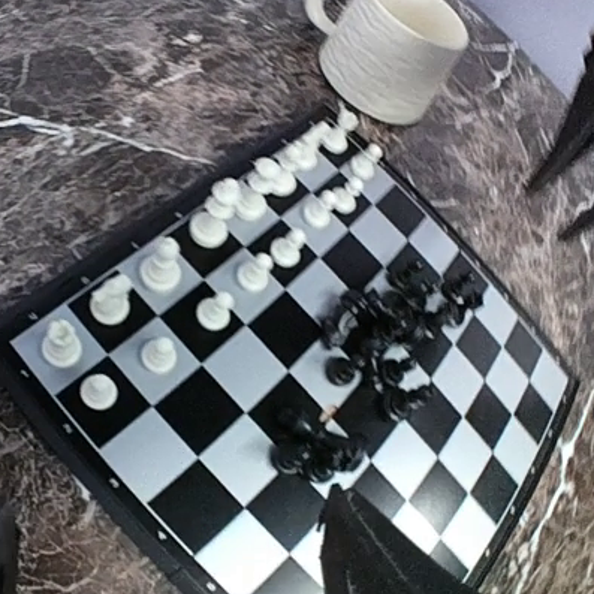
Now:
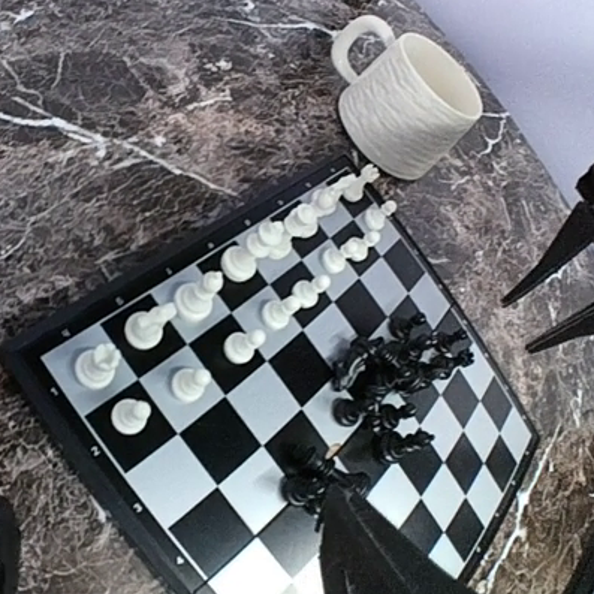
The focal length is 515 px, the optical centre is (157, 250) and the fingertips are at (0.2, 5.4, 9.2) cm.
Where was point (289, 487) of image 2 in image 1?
[278, 454]
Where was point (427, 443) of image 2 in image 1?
[438, 397]
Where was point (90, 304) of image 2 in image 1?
[56, 286]
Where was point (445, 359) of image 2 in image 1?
[453, 305]
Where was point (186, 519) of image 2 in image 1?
[166, 493]
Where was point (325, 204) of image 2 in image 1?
[293, 155]
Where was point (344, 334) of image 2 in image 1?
[334, 289]
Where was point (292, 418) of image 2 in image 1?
[278, 381]
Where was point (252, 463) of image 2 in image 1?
[234, 431]
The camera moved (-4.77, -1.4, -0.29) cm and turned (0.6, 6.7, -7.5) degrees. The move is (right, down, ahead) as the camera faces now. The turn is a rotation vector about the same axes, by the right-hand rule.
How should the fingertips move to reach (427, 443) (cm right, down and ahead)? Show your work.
In image 1: (438, 397)
Lens distortion: too large to triangulate
Estimated depth ≈ 26.0 cm
Right of the camera ≈ 15.9 cm
Down from the camera ≈ 11.4 cm
From the fingertips = (right, down, depth) − fingertips = (15.9, 11.4, 26.0) − (0.2, 5.4, 9.2) = (15.7, 6.0, 16.8) cm
Between the fingers? no
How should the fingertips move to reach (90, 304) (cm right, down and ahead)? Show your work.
In image 1: (56, 286)
Lens distortion: small
Without the rotation = (56, 286) rotated by (-0.6, -6.7, 7.5) degrees = (-13, 275)
Shift in x = -13 − 90 = -103 px
Pixels from centre = -13 − 157 = -170 px
Depth = (focal length × move right − pixels from centre × move ahead) ÷ shift = (515 × (-4.77) − (-170) × (-0.29)) ÷ (-103) = (-2456.55 − 49.3) ÷ (-103) = -2505.85 ÷ (-103) = 24.3 cm
Right of the camera = (x − centre x) × depth ÷ focal length = (90 − 157) × 24.3 ÷ 515 = -3.2 cm
Down from the camera = (y − centre y) × depth ÷ focal length = (304 − 250) × 24.3 ÷ 515 = 2.5 cm
From the fingertips = (right, down, depth) − fingertips = (-3.2, 2.5, 24.3) − (0.2, 5.4, 9.2) = (-3.4, -2.9, 15.1) cm
Between the fingers? no
